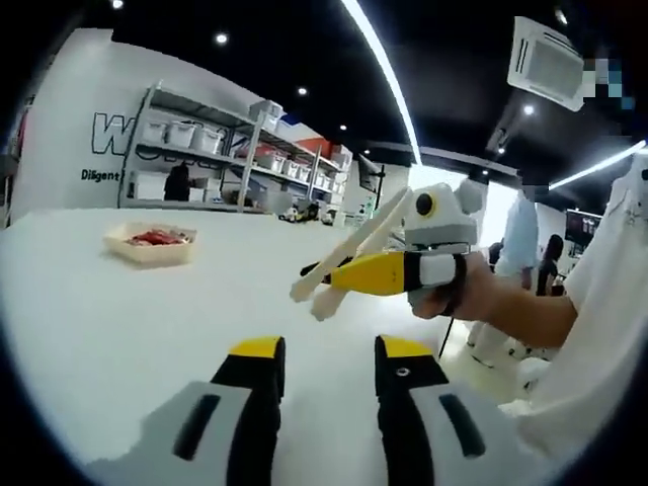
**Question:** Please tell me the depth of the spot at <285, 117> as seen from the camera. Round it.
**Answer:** 2.79 metres

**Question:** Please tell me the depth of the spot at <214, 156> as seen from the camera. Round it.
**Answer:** 2.01 metres

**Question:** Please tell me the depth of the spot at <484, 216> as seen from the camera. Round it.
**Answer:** 4.11 metres

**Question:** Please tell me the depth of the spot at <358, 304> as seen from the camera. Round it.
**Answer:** 0.34 metres

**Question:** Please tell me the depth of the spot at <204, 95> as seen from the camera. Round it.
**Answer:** 1.92 metres

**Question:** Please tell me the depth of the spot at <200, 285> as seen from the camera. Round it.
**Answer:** 0.28 metres

